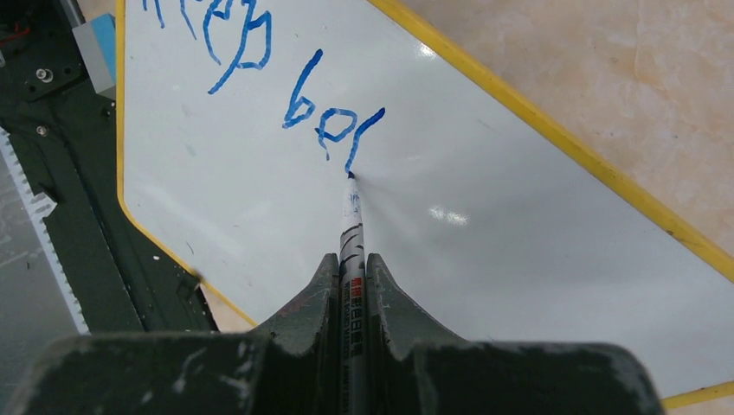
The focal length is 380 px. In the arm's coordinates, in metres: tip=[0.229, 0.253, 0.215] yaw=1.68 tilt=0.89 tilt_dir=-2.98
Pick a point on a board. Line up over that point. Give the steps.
Board: pixel (281, 92)
Where the gripper would land: (373, 237)
Gap right in the picture ≈ -0.042 m
Gap up in the picture ≈ 0.079 m
Picture right, in the arm's axes = (cos(yaw), sin(yaw)) = (cos(1.68), sin(1.68)) = (-0.109, 0.994)
Picture up, in the arm's axes = (-sin(yaw), cos(yaw)) = (-0.994, -0.109)
Move = gap right * picture right + gap up * picture up = -0.042 * (-0.109, 0.994) + 0.079 * (-0.994, -0.109) = (-0.074, -0.050) m
New position = tip + move = (0.229, 0.253) + (-0.074, -0.050) = (0.155, 0.203) m
Length of the move = sqrt((-0.074)^2 + (-0.050)^2) = 0.089 m
Lined up to begin with (within 0.02 m)? 0.089 >= 0.02, so no
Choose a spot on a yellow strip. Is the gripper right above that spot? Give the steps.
Yellow strip: pixel (711, 393)
Where the gripper would land: (373, 237)
Gap right in the picture ≈ 0.155 m
Gap up in the picture ≈ -0.059 m
Picture right, in the arm's axes = (cos(yaw), sin(yaw)) = (cos(1.68), sin(1.68)) = (-0.109, 0.994)
Picture up, in the arm's axes = (-sin(yaw), cos(yaw)) = (-0.994, -0.109)
Move = gap right * picture right + gap up * picture up = 0.155 * (-0.109, 0.994) + (-0.059) * (-0.994, -0.109) = (0.042, 0.161) m
New position = tip + move = (0.229, 0.253) + (0.042, 0.161) = (0.271, 0.414) m
Length of the move = sqrt(0.042^2 + 0.161^2) = 0.166 m
Lined up (within 0.02 m)? 0.166 >= 0.02, so no
